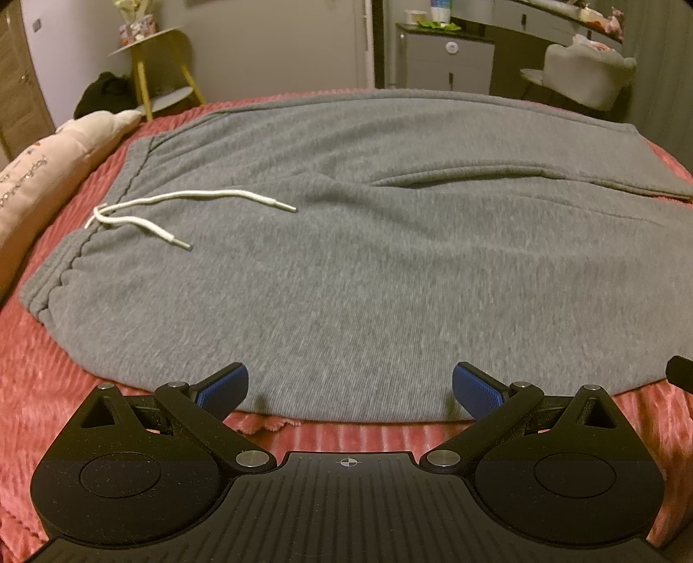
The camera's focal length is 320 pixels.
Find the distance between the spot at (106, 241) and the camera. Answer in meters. 0.271 m
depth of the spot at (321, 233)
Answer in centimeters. 25.4 cm
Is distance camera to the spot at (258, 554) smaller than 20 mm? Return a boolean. False
